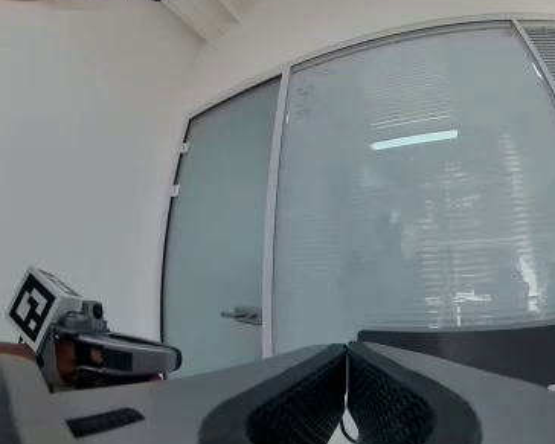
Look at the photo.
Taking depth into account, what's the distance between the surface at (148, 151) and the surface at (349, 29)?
About 5.3 ft.

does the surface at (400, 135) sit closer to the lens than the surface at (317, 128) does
Yes.

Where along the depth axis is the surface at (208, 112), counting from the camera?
About 5.7 ft.

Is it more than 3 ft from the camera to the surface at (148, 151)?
Yes.

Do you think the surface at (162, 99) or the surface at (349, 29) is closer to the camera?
The surface at (349, 29).

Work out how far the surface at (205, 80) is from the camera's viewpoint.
About 6.2 ft.

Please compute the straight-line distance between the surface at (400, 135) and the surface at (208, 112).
About 4.8 ft.

